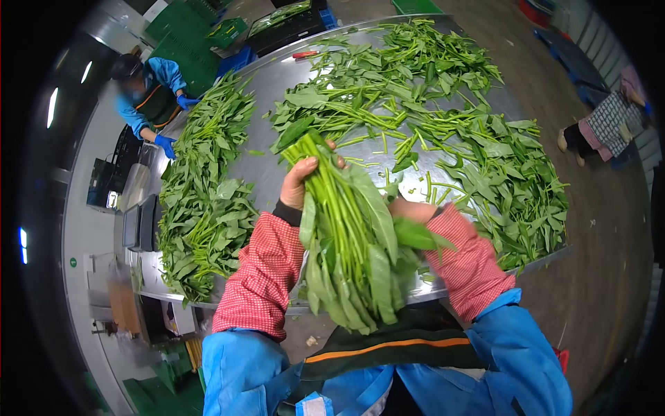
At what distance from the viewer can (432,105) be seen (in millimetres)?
541

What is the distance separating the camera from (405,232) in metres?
0.287

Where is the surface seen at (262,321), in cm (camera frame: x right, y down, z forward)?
(-11.8, 14.9, 25.7)

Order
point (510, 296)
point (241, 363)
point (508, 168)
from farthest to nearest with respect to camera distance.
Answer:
1. point (508, 168)
2. point (510, 296)
3. point (241, 363)

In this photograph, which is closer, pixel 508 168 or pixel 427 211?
pixel 427 211

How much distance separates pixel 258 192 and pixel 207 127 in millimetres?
474

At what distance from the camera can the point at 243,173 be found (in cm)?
69.9

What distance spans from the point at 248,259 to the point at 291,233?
0.079 meters

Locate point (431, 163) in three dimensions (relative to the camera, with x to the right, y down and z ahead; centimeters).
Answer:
(23.0, -14.0, 52.5)

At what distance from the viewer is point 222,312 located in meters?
0.248

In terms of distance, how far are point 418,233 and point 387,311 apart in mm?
145

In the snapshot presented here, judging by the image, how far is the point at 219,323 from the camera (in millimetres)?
231

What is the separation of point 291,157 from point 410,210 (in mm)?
201

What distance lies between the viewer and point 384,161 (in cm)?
55.6

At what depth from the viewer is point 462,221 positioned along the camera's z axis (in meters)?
0.306

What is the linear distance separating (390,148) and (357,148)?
0.306ft

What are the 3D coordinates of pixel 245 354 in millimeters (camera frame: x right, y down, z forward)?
(-124, 171, 199)

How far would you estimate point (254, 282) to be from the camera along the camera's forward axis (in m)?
0.278

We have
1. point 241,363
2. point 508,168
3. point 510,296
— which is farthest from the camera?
point 508,168

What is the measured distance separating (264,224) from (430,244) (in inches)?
9.60

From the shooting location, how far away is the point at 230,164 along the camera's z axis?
72.3 cm

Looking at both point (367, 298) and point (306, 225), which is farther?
point (367, 298)

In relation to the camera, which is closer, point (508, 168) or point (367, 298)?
point (367, 298)
